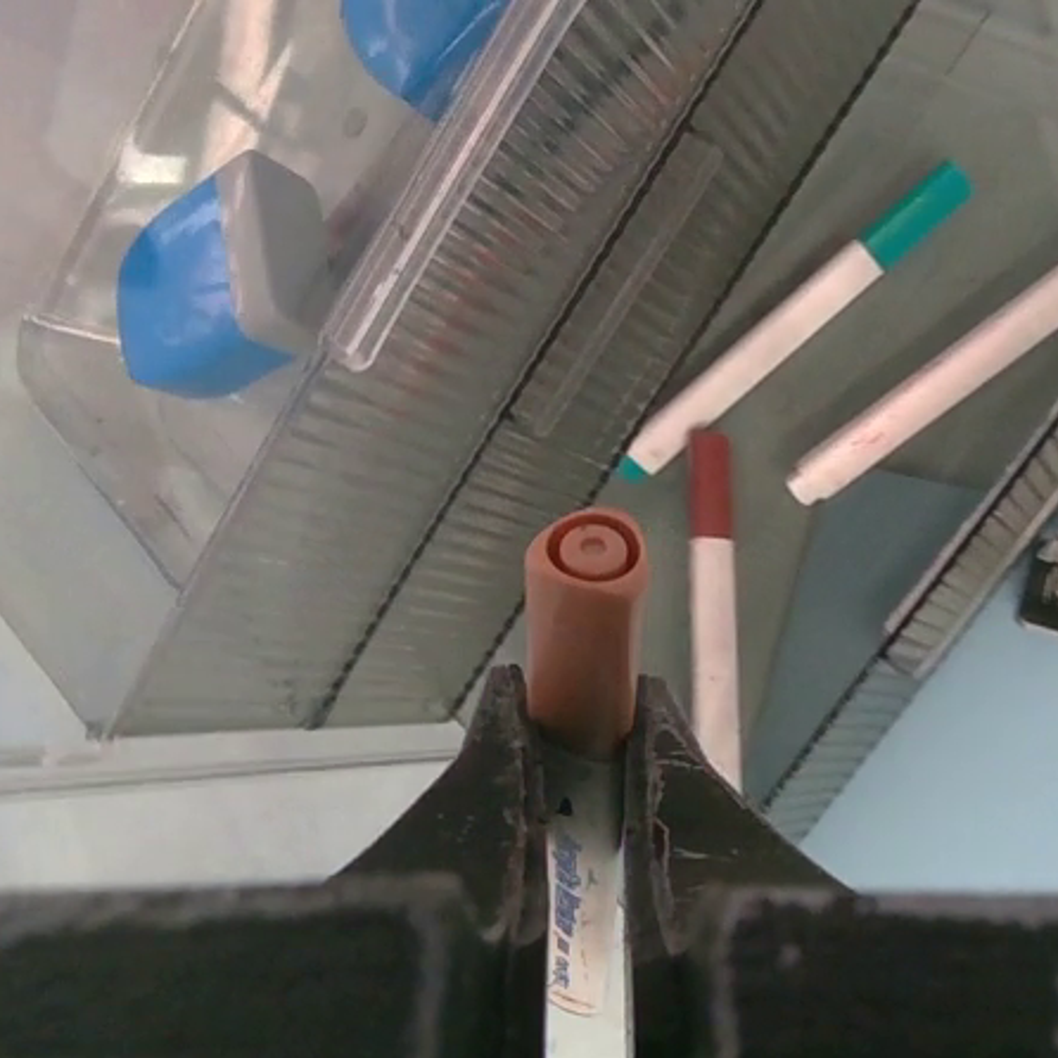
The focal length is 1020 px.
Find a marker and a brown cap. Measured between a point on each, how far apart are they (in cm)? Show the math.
Marker: at (871, 255), depth ≈ 27.1 cm
Brown cap: at (584, 556), depth ≈ 10.5 cm
Offset in the image plane ≈ 11.0 cm
Depth offset = 27.1 − 10.5 = 16.6 cm
Distance = √(offset in the image plane² + depth offset²) = √(11.0² + 16.6²) = 19.9 cm
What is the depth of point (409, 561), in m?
0.217
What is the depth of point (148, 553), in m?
0.259
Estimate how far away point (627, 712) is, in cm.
11.8
